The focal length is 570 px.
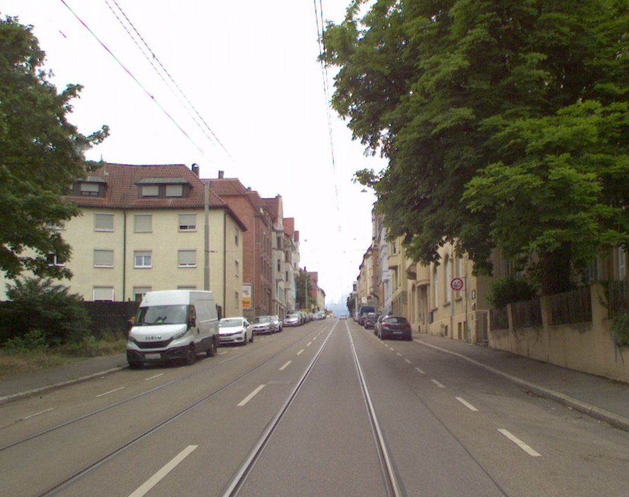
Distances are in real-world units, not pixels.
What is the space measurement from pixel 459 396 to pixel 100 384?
876 cm

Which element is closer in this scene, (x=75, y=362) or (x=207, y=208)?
(x=75, y=362)

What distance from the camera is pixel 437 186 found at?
14.9m

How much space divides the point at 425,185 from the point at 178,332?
9018 mm

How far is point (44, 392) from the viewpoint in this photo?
13.1 meters

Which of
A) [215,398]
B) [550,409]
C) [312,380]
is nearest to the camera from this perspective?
[550,409]

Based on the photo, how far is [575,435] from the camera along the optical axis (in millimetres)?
7117

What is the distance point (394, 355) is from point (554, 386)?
9.42 m

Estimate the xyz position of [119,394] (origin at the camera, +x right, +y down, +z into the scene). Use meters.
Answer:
(-3.92, 2.91, 11.35)

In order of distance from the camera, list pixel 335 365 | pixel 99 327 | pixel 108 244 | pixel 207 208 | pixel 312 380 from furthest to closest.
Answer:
pixel 108 244
pixel 207 208
pixel 99 327
pixel 335 365
pixel 312 380

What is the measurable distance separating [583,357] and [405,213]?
5.89m

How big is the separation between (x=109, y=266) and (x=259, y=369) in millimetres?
32502

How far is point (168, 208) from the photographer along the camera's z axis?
45.7m

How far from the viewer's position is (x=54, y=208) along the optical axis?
1572 centimetres

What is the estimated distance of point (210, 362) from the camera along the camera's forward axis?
60.5 feet

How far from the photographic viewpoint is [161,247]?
4526 cm

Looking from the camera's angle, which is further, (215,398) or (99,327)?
(99,327)

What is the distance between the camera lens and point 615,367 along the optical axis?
11.5m

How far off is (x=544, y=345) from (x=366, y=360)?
18.4 feet

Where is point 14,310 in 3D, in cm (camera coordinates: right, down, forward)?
(-1075, 226, 2065)

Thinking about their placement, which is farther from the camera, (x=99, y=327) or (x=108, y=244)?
(x=108, y=244)

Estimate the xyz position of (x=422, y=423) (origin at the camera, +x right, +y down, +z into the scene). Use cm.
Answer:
(150, 242, 769)

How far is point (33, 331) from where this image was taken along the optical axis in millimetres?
20522
